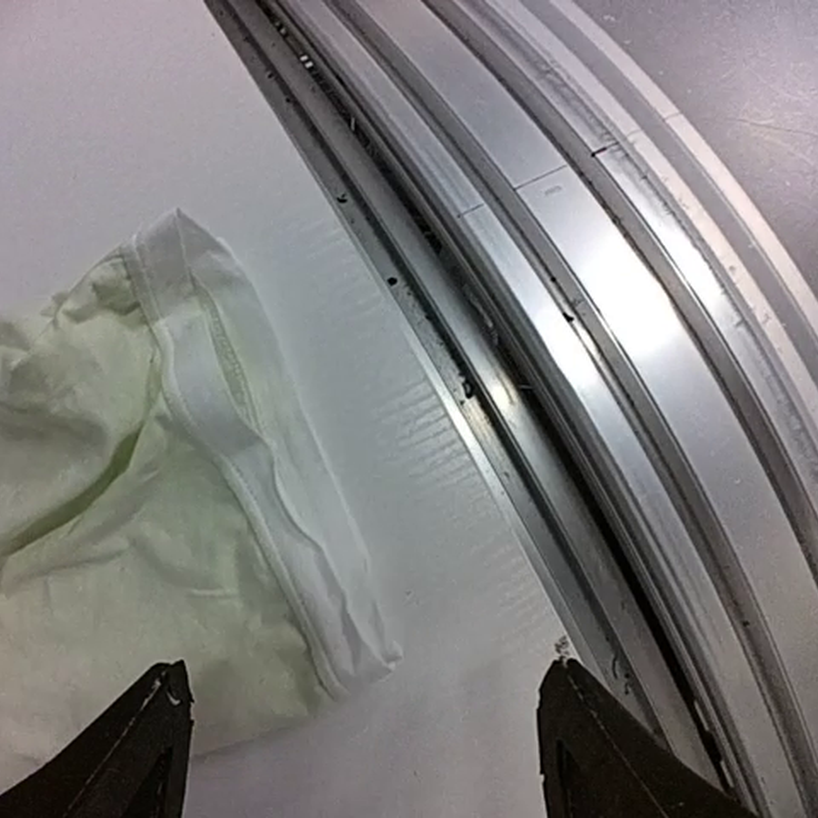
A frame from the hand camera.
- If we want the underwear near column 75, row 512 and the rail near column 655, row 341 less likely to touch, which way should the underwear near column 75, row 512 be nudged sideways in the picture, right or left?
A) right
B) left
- B
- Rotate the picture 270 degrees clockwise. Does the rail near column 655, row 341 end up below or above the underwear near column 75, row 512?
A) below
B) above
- B
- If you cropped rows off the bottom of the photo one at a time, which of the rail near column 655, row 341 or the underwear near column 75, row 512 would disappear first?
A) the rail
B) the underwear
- B
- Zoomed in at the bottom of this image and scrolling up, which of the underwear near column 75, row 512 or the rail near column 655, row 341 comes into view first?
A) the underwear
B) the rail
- A
